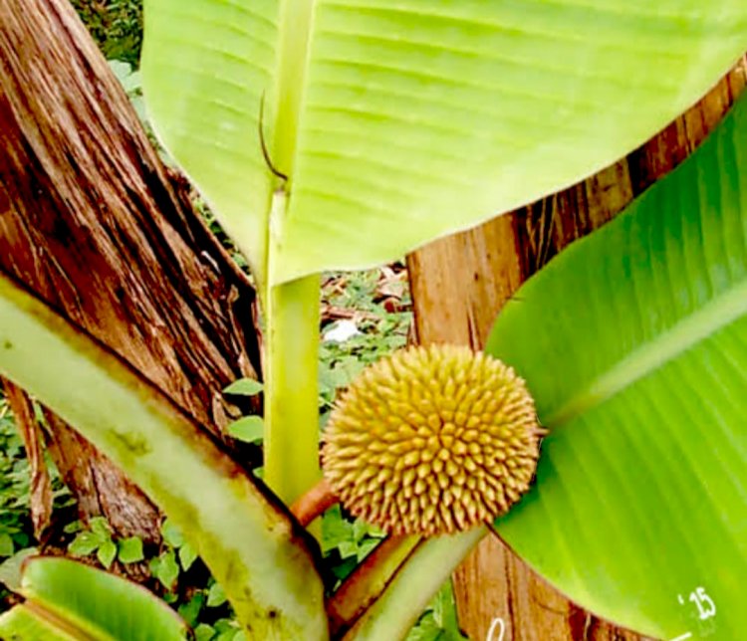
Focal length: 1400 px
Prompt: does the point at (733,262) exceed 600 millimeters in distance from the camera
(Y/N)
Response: Y.

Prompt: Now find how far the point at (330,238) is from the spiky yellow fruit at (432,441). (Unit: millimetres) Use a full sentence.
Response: The real-world distance between the spiky yellow fruit at (432,441) and the point at (330,238) is approximately 150 millimeters.

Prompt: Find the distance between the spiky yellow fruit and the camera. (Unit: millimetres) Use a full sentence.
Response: The spiky yellow fruit appears at a camera distance of 922 millimeters.

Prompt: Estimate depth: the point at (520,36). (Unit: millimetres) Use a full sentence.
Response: In this image, the depth of the point at (520,36) is roughly 877 millimeters.

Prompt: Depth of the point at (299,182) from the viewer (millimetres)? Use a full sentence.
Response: As far as I can tell, the point at (299,182) is 945 millimeters from the camera.

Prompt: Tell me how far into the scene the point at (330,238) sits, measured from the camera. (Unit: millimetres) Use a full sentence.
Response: In this image, the depth of the point at (330,238) is roughly 920 millimeters.

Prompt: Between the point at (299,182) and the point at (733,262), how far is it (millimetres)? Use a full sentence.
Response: Going straight from the point at (733,262) to the point at (299,182) covers 306 millimeters.

